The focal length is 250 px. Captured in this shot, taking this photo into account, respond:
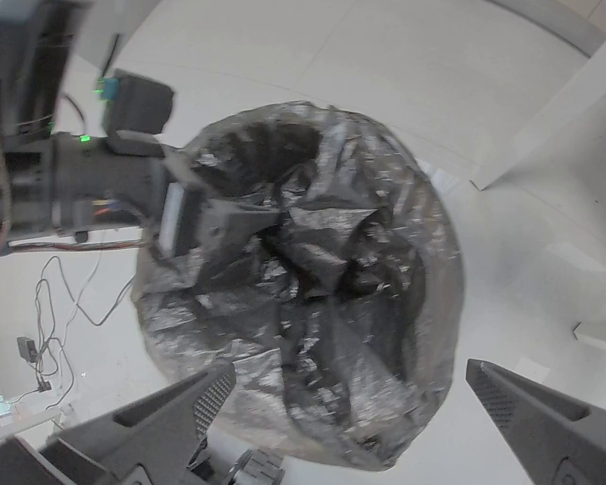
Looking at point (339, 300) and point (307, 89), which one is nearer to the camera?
point (339, 300)

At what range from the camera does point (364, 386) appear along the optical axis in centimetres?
14.3

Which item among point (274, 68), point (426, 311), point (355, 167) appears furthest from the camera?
point (274, 68)

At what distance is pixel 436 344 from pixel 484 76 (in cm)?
50.2

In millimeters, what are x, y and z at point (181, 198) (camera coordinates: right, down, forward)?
(-67, -24, 130)

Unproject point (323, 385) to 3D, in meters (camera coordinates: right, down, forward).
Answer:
(0.012, 0.105, 0.164)

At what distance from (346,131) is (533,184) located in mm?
393

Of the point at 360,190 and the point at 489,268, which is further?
the point at 489,268

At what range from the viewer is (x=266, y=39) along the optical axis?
1.512 feet

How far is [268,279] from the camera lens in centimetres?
23.9

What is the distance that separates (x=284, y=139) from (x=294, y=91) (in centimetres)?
34.2

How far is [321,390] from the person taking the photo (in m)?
0.16

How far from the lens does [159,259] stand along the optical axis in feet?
0.60

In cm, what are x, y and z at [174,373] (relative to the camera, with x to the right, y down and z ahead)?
(-10.0, 9.7, 16.5)

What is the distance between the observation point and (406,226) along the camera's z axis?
13.1 centimetres

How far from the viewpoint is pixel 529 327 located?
285 mm

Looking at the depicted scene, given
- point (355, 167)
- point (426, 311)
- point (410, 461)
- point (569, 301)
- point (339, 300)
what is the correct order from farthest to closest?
point (410, 461)
point (569, 301)
point (339, 300)
point (355, 167)
point (426, 311)

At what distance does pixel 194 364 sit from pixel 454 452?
46.9 centimetres

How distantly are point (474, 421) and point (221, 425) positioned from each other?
1.379 ft

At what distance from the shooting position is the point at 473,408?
11.94 inches

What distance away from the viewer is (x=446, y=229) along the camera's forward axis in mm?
116

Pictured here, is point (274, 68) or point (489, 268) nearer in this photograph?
point (489, 268)

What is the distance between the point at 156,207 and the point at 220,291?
0.328ft
